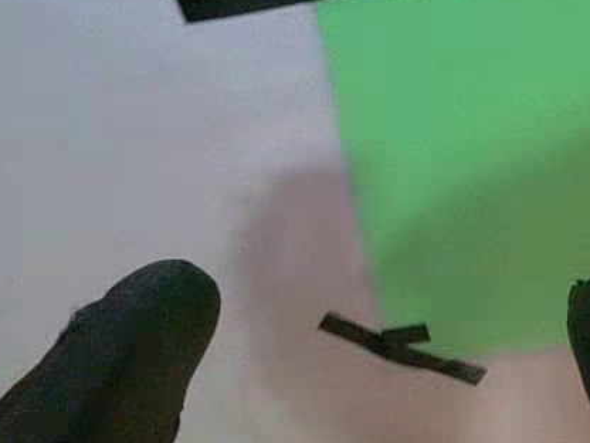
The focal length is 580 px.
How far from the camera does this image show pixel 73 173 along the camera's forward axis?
35.8 centimetres

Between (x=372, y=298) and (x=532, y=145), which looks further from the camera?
(x=372, y=298)

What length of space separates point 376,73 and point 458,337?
20.2 cm

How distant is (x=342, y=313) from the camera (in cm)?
40.1

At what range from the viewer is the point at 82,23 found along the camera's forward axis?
0.311m

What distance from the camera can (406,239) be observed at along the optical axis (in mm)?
366

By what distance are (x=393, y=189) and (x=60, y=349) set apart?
0.291 m

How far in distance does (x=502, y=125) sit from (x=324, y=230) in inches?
4.94

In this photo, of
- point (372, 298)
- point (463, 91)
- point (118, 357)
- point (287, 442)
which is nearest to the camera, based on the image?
point (118, 357)

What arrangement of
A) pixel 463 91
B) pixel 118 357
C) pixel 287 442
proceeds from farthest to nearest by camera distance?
pixel 287 442, pixel 463 91, pixel 118 357

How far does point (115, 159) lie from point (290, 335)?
169 mm

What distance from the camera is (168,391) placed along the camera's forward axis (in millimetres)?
81

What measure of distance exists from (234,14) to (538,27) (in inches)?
6.17

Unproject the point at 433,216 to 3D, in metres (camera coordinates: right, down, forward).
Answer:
(0.087, -0.002, 0.356)

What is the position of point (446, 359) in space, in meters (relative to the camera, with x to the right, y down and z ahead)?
(0.112, 0.104, 0.415)

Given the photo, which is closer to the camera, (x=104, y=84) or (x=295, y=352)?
(x=104, y=84)

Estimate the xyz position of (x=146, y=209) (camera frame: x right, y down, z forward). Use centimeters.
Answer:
(-9.2, -0.7, 36.7)

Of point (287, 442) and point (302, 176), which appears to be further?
point (287, 442)

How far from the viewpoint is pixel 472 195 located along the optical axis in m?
0.346

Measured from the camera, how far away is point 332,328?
1.338 ft

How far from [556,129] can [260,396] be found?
0.951 ft

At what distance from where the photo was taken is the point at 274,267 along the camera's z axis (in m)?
0.385

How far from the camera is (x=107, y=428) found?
6.5 cm
